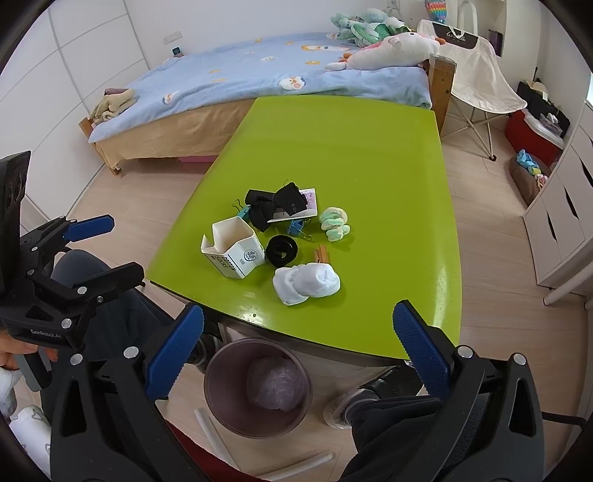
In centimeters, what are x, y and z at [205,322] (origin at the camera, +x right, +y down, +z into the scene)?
(-24.7, 22.5, 55.9)

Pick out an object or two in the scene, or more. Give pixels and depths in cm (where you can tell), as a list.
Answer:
- pastel scrunchie (334, 223): 27.5 cm
- opened white carton (234, 252): 23.8 cm
- wooden clothespin (321, 255): 28.1 cm
- black ring (282, 250)
- folding chair (478, 82)
- black cloth (272, 204): 29.3 cm

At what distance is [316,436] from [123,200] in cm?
148.8

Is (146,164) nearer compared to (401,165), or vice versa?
(401,165)

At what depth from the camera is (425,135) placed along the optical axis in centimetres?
40.1

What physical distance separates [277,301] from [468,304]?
0.645 meters

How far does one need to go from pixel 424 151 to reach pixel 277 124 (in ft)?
1.066

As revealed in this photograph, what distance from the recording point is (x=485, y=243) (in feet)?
2.082

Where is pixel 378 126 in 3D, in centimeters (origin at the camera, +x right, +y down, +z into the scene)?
(17.5, -24.3, 42.4)

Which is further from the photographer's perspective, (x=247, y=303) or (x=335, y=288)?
(x=247, y=303)

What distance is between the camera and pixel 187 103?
0.671 meters

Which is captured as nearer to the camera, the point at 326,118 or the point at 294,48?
the point at 326,118

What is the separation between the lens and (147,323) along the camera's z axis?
0.973ft

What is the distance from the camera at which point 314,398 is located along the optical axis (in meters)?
0.490

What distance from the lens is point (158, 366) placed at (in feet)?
0.203

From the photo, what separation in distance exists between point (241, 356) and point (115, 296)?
0.414 metres

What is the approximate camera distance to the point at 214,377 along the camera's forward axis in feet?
1.249

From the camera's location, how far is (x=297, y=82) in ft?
1.833
